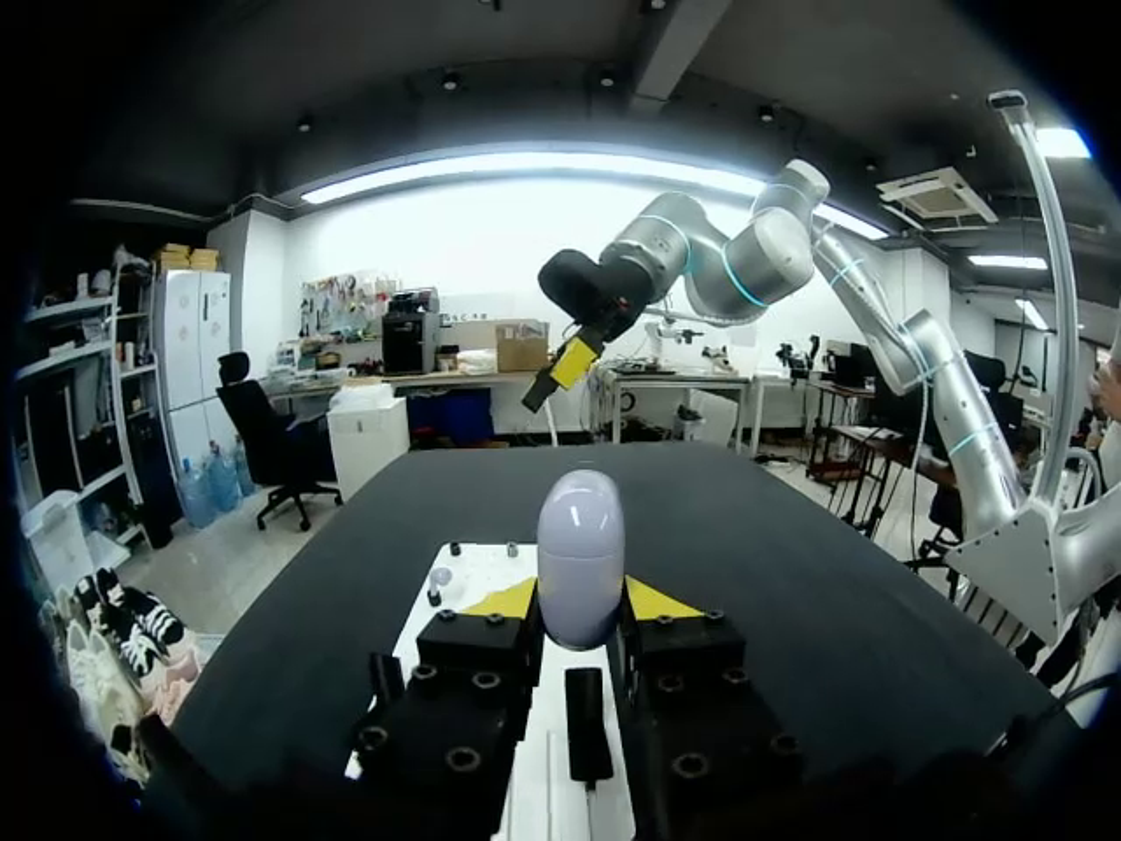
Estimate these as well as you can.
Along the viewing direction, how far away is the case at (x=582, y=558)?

96 millimetres.

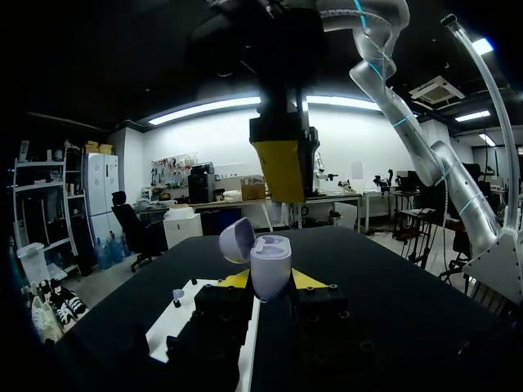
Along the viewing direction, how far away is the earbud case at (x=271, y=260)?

97 millimetres.

